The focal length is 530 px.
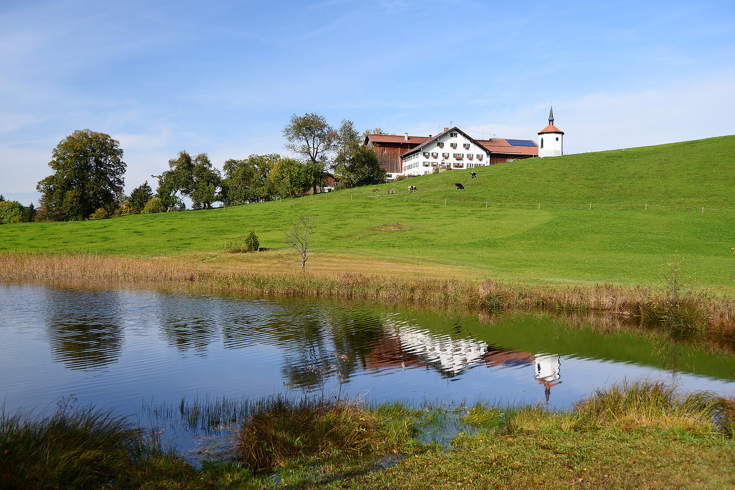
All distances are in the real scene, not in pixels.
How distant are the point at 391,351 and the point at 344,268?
19038mm

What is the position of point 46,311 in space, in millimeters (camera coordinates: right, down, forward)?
(-15119, 3156, 25078)

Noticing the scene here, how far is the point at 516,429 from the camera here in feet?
34.4

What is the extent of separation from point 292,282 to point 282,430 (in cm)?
2216

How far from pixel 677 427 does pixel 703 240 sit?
47.5m

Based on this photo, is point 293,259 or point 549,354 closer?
point 549,354

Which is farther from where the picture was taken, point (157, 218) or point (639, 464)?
point (157, 218)

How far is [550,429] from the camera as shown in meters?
10.3

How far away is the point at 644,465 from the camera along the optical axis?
8.39 m

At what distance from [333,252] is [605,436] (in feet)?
123

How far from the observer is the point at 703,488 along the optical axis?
7.44 m

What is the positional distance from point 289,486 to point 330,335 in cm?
1331

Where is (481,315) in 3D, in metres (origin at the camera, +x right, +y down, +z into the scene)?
(5.52, 3.41, 25.84)

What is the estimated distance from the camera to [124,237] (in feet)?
199

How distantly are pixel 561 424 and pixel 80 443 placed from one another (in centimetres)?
861

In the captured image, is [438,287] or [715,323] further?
[438,287]

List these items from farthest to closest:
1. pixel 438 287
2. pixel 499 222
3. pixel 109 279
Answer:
pixel 499 222
pixel 109 279
pixel 438 287

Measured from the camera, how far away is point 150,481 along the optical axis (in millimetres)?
7852

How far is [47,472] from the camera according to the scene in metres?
7.37

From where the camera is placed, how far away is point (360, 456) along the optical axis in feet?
30.7

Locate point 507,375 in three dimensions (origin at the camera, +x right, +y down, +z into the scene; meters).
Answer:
(4.26, 3.97, 16.12)

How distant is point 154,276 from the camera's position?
1415 inches

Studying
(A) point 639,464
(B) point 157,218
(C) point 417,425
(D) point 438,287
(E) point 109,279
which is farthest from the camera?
(B) point 157,218
